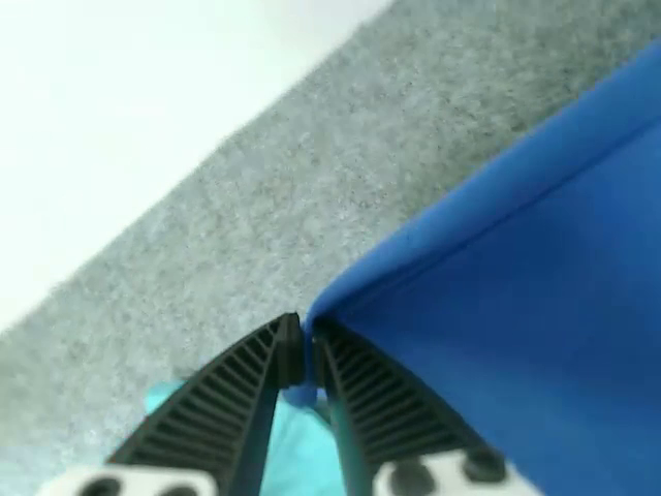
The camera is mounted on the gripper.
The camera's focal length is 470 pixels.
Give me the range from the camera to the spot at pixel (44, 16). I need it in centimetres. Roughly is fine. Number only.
21
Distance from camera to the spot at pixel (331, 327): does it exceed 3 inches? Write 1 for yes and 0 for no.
1
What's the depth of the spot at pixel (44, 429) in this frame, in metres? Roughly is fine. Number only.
0.34
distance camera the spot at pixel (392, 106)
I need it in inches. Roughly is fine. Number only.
10
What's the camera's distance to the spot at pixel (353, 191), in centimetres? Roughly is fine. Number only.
25
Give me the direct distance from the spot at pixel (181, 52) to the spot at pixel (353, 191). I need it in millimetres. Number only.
118
